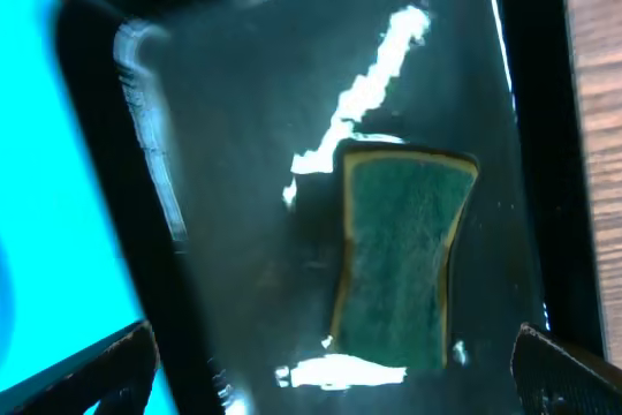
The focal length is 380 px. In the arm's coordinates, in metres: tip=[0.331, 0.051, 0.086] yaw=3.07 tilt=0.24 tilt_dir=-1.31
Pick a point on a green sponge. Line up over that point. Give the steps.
Green sponge: pixel (407, 185)
Spot straight below the gripper: (347, 245)
Offset right in the picture ≈ 0.026 m
Offset up in the picture ≈ 0.030 m
Picture right, in the arm's axes = (cos(yaw), sin(yaw)) = (cos(3.07), sin(3.07)) = (-0.997, 0.072)
Picture up, in the arm's axes = (-sin(yaw), cos(yaw)) = (-0.072, -0.997)
Move = offset right × picture right + offset up × picture up = 0.026 × (-0.997, 0.072) + 0.030 × (-0.072, -0.997) = (-0.028, -0.028) m
Goal = tip + move = (0.331, 0.051) + (-0.028, -0.028) = (0.303, 0.023) m
Length of the move = √((-0.028)² + (-0.028)²) = 0.040 m
Lined up before moving (within 0.02 m)? 0.040 ≥ 0.02, so no
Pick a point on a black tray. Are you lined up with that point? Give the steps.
Black tray: pixel (252, 65)
Spot straight below the gripper: (347, 245)
Offset right in the picture ≈ -0.046 m
Offset up in the picture ≈ 0.083 m
Picture right, in the arm's axes = (cos(yaw), sin(yaw)) = (cos(3.07), sin(3.07)) = (-0.997, 0.072)
Picture up, in the arm's axes = (-sin(yaw), cos(yaw)) = (-0.072, -0.997)
Move = offset right × picture right + offset up × picture up = -0.046 × (-0.997, 0.072) + 0.083 × (-0.072, -0.997) = (0.040, -0.086) m
Goal = tip + move = (0.331, 0.051) + (0.040, -0.086) = (0.371, -0.035) m
Length of the move = √(0.040² + (-0.086)²) = 0.095 m
Lined up (within 0.02 m)? 0.095 ≥ 0.02, so no
